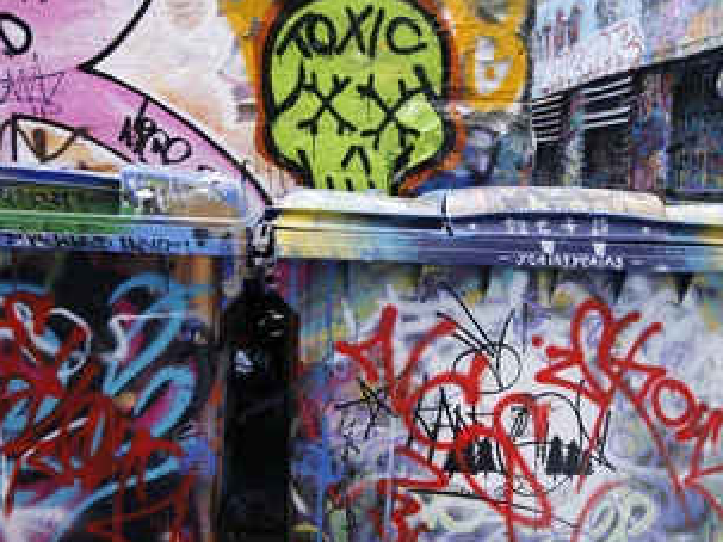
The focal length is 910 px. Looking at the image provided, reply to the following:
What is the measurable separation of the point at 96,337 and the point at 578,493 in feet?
4.96

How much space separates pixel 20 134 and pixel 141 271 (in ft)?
10.1

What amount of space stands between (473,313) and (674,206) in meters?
0.74

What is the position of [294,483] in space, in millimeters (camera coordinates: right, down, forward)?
(-202, 643, 2735)

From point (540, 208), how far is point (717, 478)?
1018mm

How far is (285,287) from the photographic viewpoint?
2672mm

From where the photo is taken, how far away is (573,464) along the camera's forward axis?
109 inches

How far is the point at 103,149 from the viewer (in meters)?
5.28

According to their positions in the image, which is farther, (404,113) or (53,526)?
(404,113)

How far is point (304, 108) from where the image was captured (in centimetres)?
531

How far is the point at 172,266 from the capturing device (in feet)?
8.48

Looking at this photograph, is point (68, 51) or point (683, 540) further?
point (68, 51)

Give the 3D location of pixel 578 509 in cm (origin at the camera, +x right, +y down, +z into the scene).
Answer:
(67, 74, 277)

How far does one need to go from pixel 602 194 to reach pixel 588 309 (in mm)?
375

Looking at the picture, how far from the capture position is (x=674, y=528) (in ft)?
9.21

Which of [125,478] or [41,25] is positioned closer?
[125,478]

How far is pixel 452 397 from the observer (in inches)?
107

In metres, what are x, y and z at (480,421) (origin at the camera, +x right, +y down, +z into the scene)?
(0.36, 0.45, 2.72)

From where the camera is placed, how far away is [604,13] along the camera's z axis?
557 inches

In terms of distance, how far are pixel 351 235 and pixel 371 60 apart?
2.90 metres

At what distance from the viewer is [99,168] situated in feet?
17.5
